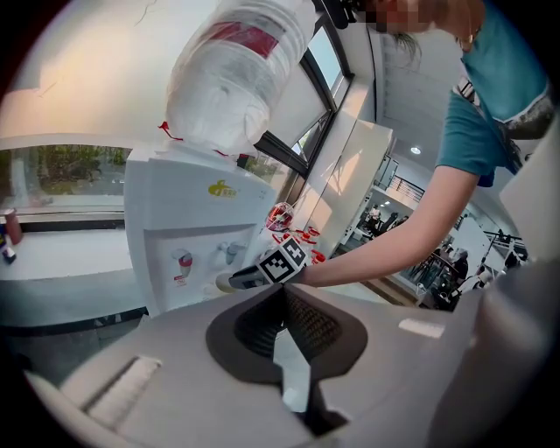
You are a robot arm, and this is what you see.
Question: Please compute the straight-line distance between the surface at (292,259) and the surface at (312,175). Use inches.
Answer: roughly 53.7 in

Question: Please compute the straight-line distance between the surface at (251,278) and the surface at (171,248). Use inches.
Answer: roughly 7.0 in

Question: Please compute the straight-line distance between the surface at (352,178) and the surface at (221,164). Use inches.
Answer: roughly 52.6 in

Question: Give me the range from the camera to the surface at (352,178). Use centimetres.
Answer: Around 121.5 cm.

